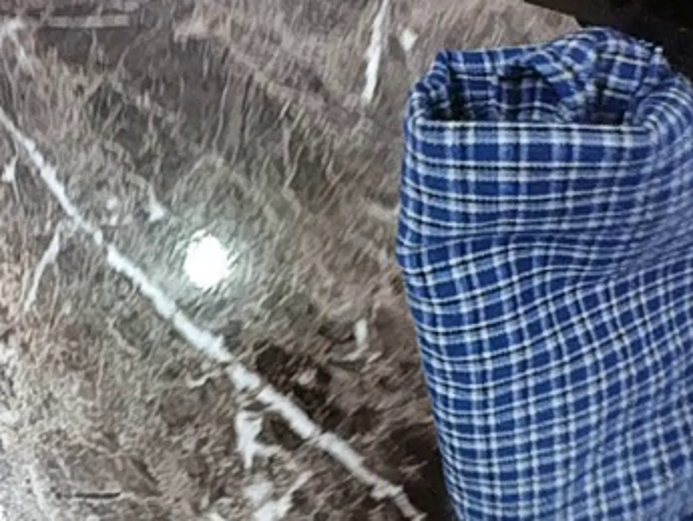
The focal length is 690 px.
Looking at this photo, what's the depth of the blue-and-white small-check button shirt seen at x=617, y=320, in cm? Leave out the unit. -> 15.5
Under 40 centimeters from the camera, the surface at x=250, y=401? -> Yep
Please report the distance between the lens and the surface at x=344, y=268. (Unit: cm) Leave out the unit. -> 26.2
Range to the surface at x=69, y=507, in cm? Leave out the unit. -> 22.0
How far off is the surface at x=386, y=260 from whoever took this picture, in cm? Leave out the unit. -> 26.5
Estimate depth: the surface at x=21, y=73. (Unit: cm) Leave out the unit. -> 29.1
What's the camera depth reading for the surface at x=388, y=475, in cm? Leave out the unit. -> 23.4
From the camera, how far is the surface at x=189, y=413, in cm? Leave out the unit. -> 23.7
